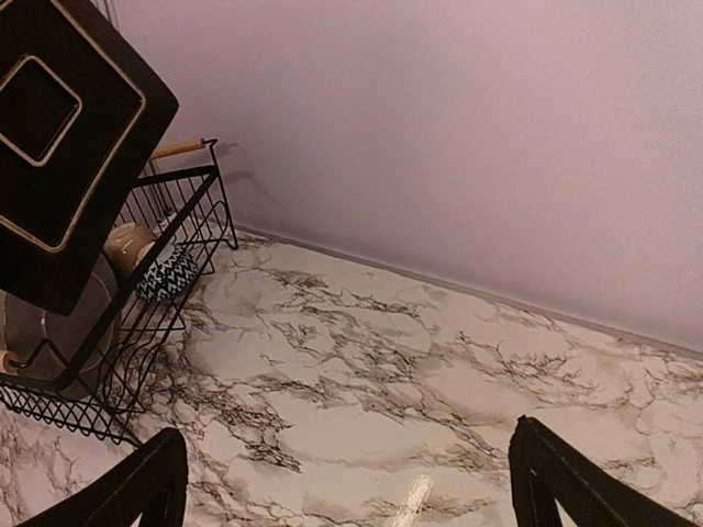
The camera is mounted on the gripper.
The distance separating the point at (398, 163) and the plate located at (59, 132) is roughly 393 mm.
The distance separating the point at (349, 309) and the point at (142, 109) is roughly 370 mm.
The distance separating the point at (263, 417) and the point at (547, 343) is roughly 369 mm.
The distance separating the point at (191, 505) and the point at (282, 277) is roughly 359 mm.
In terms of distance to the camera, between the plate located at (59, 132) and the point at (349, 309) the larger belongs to the point at (349, 309).
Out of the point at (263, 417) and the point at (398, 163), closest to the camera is the point at (263, 417).
